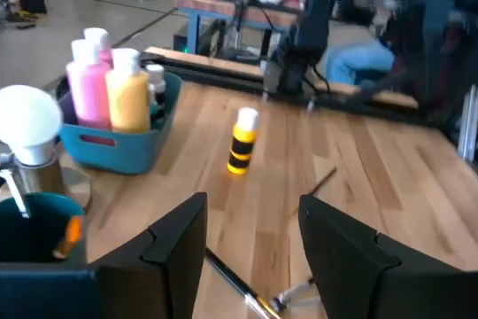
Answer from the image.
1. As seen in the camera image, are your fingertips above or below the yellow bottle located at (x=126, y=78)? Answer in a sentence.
The fingertips appear below the yellow bottle located at (x=126, y=78) in the camera image.
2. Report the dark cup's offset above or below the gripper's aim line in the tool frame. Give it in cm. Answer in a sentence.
In the tool frame, the up-or-down offset from the tool line to the dark cup is 7.3 cm down.
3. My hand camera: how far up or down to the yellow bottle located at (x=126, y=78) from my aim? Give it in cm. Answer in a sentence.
To bring the jaws onto the yellow bottle located at (x=126, y=78) vertically in the wrist view, the gripper should travel 3.3 cm up.
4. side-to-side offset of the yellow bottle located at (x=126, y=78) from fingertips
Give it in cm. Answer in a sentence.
Relative to the jaws, the side-to-side position of the yellow bottle located at (x=126, y=78) is 13.2 cm to the left.
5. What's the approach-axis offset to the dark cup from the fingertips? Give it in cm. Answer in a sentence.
Along the gripper's pointing direction, the dark cup lies ahead of the fingertips by 8.6 cm.
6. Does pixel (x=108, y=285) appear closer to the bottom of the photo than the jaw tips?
Yes.
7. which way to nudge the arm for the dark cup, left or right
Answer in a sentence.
Relative to my fingers, the dark cup is on my left.
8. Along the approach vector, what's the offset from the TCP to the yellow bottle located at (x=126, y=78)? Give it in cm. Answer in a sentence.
The remaining forward travel before the fingers are even with the yellow bottle located at (x=126, y=78) is 25.1 cm.
